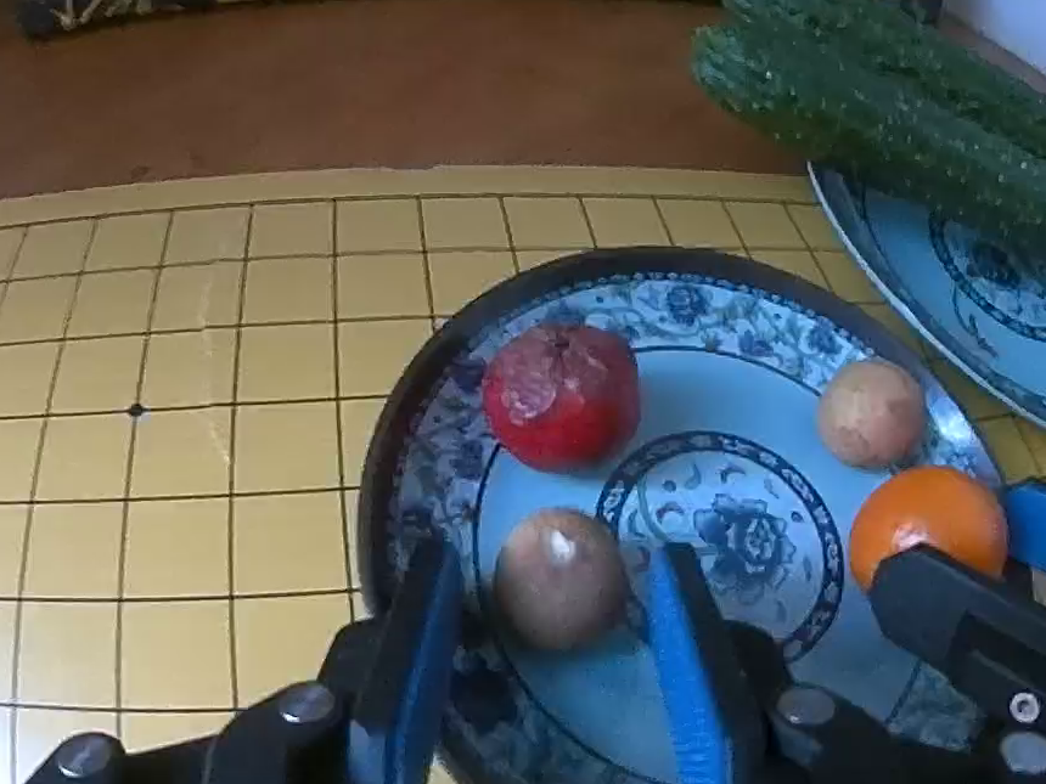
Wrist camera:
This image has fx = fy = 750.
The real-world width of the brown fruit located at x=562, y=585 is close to 2.3 cm.
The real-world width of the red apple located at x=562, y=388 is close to 2.9 cm.
